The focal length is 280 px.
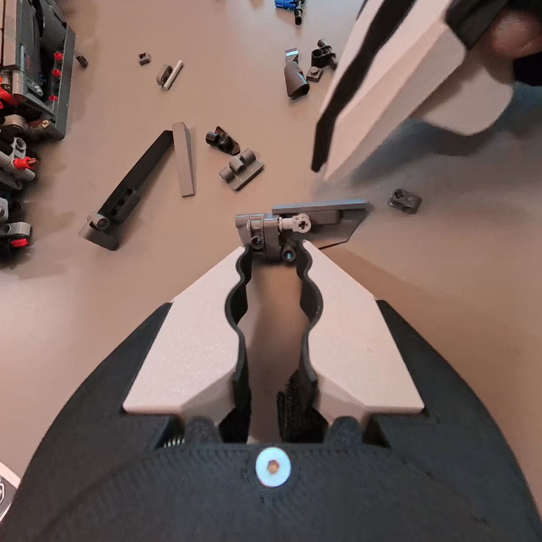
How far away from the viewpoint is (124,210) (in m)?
0.174

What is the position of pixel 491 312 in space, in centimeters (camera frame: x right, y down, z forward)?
(10.8, 2.1, 13.3)

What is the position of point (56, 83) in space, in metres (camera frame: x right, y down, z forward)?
(-0.158, -0.138, 0.210)

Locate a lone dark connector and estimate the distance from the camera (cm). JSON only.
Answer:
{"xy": [404, 200], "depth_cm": 14.6}

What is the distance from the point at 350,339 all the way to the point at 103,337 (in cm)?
14.5

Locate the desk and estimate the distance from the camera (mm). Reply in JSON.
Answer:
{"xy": [481, 337], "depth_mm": 131}

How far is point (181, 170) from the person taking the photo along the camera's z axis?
17.6 centimetres

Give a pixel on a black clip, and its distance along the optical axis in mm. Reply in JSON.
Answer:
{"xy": [221, 141], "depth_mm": 173}

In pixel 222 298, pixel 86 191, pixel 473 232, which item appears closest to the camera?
pixel 222 298

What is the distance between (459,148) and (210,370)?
17.7 cm

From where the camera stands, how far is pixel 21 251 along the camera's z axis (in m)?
0.184

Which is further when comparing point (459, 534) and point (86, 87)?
point (86, 87)

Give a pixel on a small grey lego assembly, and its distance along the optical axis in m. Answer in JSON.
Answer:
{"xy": [266, 230], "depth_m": 0.139}

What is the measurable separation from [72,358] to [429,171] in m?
0.229

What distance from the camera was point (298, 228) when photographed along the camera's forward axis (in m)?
0.139

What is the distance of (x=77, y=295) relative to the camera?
0.557 ft

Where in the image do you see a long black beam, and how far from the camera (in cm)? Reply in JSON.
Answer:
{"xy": [127, 191], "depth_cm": 17.4}

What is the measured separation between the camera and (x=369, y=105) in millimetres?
106

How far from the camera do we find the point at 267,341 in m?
0.146

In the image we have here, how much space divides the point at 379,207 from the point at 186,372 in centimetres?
13.3

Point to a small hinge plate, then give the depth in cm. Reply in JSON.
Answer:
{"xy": [241, 169], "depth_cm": 17.2}

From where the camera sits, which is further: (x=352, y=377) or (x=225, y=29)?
(x=225, y=29)

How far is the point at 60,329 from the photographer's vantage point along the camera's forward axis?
0.166 meters
